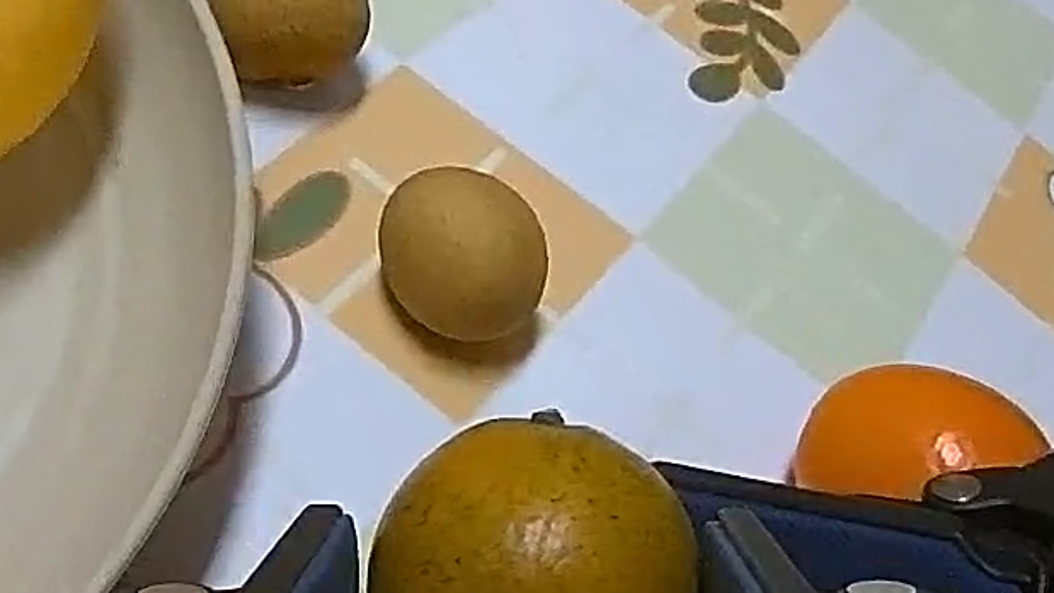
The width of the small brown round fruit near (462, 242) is 26 mm.
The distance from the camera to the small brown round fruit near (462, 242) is 193 mm.
